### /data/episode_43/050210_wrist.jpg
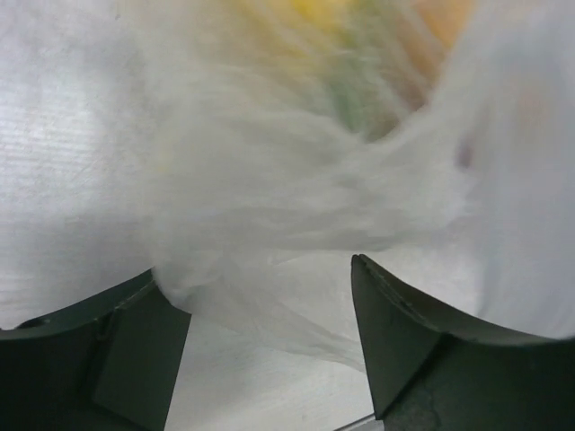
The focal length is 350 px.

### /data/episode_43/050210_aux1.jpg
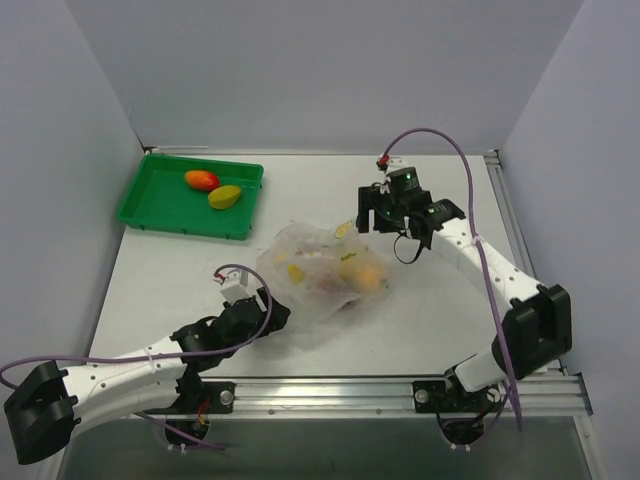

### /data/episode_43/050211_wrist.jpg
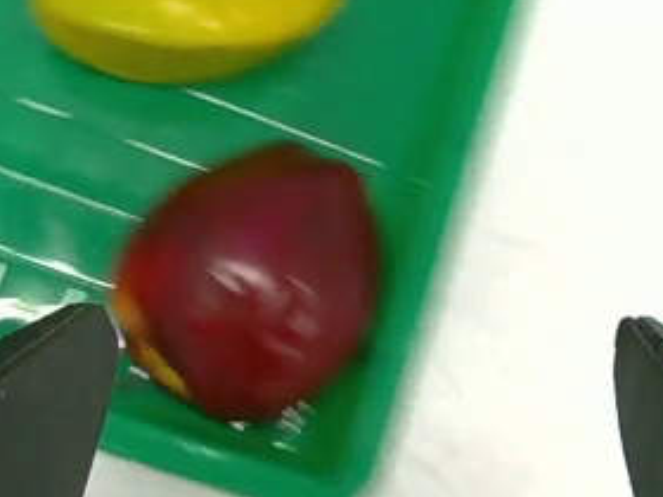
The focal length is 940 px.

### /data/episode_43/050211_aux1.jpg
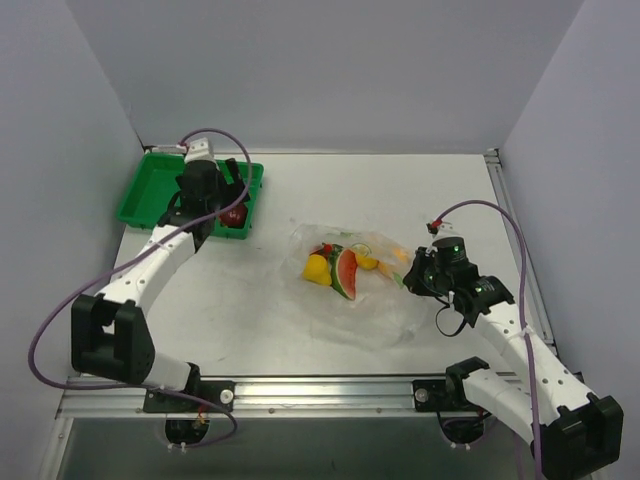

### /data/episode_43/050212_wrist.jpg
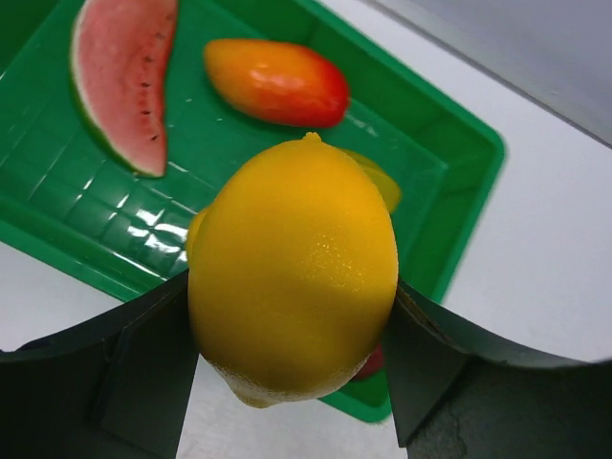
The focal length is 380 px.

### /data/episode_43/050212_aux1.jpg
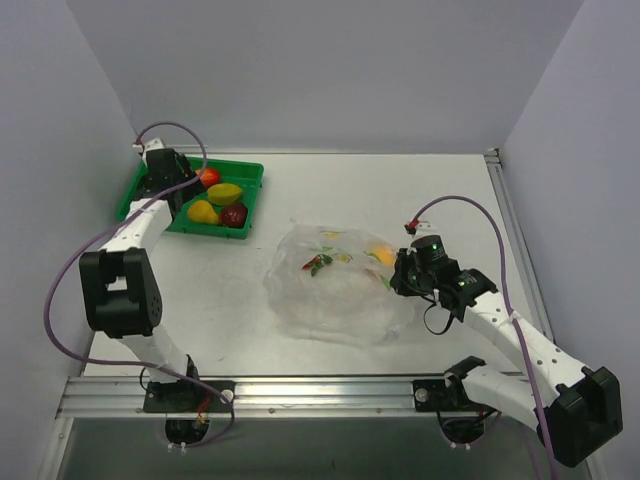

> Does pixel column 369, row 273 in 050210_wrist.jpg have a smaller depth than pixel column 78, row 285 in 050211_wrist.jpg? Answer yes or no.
yes
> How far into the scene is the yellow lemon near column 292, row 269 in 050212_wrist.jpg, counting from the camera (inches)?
3.9 inches
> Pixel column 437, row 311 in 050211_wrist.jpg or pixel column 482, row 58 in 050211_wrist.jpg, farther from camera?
pixel column 437, row 311 in 050211_wrist.jpg
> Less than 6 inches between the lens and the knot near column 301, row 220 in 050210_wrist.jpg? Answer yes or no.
no
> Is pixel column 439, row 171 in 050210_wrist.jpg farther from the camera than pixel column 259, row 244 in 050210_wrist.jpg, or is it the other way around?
pixel column 439, row 171 in 050210_wrist.jpg
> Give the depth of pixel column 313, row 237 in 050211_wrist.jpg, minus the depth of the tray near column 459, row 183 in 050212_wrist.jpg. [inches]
-2.2 inches
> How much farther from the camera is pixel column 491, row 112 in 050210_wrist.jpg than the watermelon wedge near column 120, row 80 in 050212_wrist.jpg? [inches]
2.8 inches
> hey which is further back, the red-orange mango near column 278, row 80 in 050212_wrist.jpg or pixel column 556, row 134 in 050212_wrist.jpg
pixel column 556, row 134 in 050212_wrist.jpg
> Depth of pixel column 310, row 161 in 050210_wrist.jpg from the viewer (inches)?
8.8 inches
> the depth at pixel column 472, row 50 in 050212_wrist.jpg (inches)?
15.2 inches
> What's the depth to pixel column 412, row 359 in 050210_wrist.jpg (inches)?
3.0 inches
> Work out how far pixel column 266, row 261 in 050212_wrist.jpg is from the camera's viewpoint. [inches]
3.9 inches
